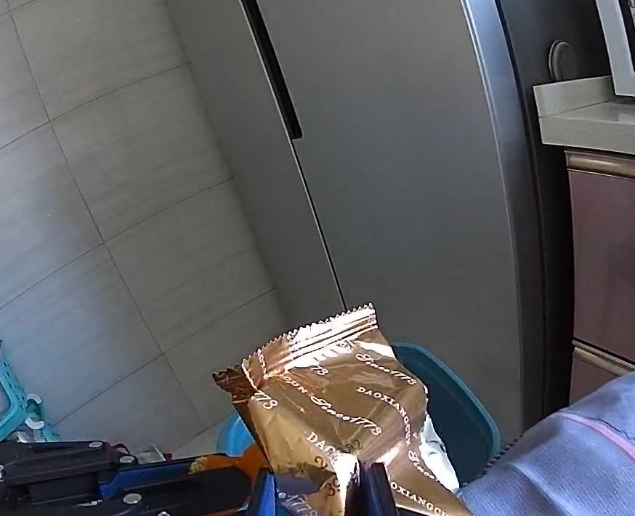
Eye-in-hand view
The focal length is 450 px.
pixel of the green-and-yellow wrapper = Not in this picture.
greater camera distance (the spot at 255,341, the spot at 518,128) = spot at 255,341
depth to the spot at 124,242 (cm) = 122.8
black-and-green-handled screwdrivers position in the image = Not in the image.
